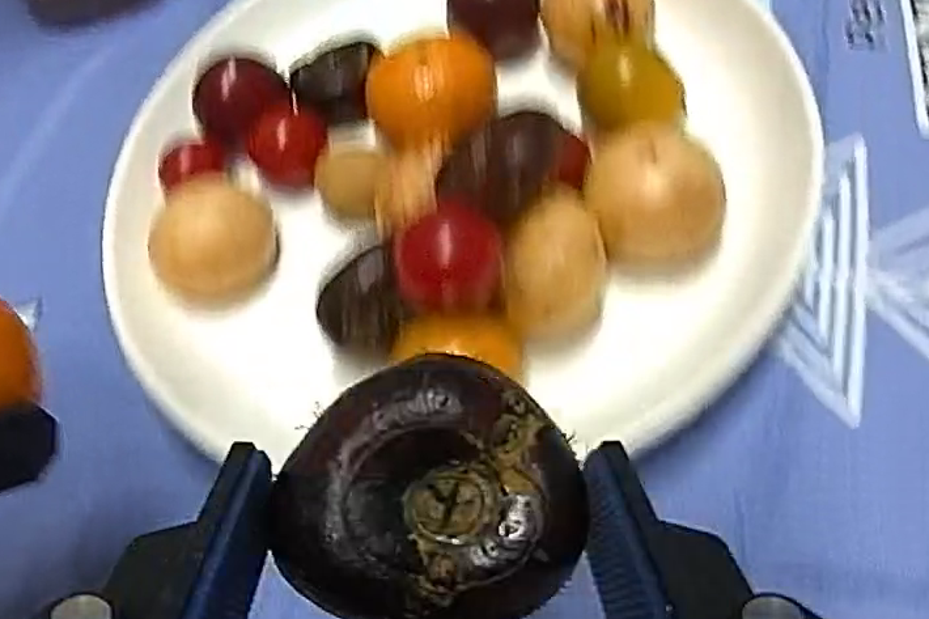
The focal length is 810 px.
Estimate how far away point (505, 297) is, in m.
0.230
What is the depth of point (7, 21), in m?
0.461
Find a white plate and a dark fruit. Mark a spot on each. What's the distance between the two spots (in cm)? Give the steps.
White plate: pixel (236, 374), depth ≈ 26.6 cm
Dark fruit: pixel (432, 504), depth ≈ 11.0 cm
Offset in the image plane ≈ 6.5 cm
Depth offset = 26.6 - 11.0 = 15.6 cm
Total distance = √(offset in the image plane² + depth offset²) = √(6.5² + 15.6²) = 16.9 cm
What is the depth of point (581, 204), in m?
0.234
